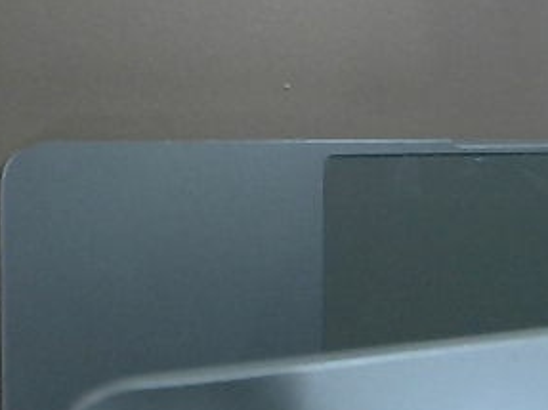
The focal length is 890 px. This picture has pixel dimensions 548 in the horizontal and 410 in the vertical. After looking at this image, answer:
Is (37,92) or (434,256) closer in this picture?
(37,92)

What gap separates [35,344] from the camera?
8.86 inches

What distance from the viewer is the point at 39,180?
222 millimetres

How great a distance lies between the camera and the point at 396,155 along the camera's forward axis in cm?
25.6

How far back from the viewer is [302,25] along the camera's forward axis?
0.249m

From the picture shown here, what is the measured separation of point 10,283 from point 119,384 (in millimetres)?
37

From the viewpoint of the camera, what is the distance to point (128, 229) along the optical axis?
0.231 metres

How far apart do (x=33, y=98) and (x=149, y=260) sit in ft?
0.165

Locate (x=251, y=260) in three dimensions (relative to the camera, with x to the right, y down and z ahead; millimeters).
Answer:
(-6, 15, 243)

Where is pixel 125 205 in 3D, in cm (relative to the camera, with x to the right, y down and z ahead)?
(-3.8, 0.0, 23.0)

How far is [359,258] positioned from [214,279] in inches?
1.70

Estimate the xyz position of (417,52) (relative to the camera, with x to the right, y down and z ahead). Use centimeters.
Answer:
(4.3, -4.6, 26.3)

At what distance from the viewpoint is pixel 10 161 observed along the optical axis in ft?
0.720

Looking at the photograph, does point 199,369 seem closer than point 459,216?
Yes

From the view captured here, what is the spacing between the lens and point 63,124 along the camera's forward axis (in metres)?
0.229

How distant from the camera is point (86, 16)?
22.8 centimetres

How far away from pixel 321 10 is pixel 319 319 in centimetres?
8.8

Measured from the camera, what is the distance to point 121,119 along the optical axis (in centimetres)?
23.4

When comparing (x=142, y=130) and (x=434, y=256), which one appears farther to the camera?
(x=434, y=256)

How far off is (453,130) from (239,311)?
0.285 ft

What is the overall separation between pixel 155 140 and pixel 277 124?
0.035m
